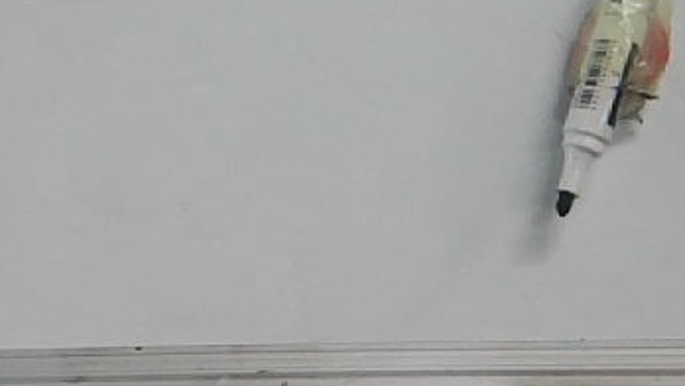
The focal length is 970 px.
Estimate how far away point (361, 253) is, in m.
0.32
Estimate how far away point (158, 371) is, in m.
0.32
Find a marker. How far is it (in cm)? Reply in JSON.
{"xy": [622, 16], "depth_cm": 30.4}
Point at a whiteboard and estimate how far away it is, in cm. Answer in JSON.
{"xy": [126, 48], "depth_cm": 34.0}
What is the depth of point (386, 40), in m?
0.33
